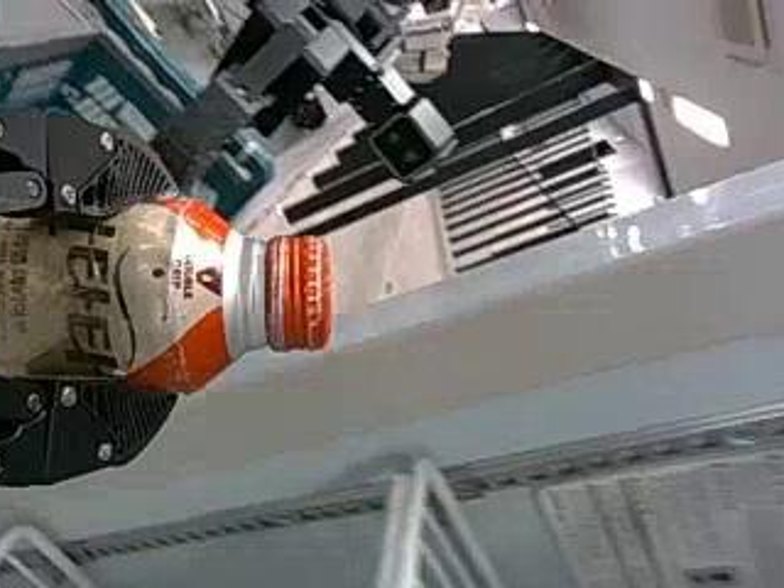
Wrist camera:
Exceeds 40 mm in width: the orange cap?
=> No.
What is the length of the orange cap at its widest or tallest, whichever is longer?
=> Approximately 29 mm.
What distance is the orange cap from the camera at?
=> Approximately 138 mm.
